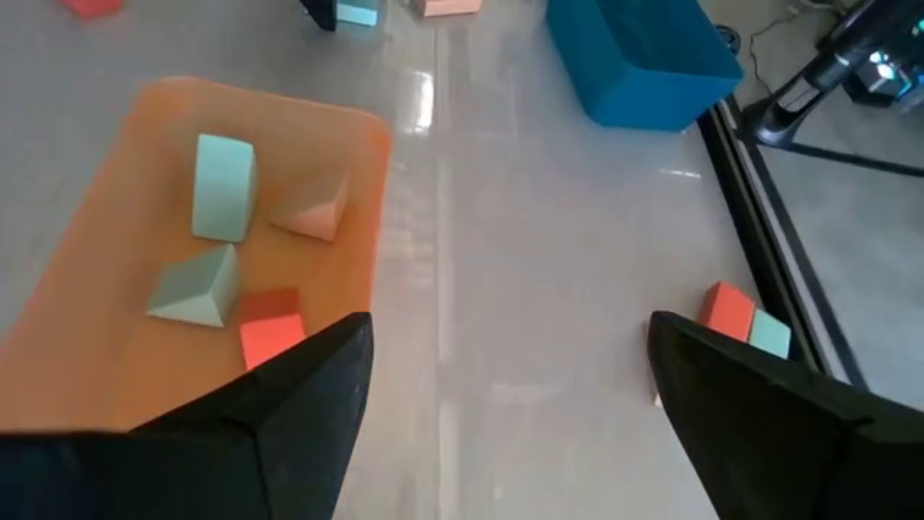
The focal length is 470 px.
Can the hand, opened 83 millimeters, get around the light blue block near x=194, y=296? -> yes
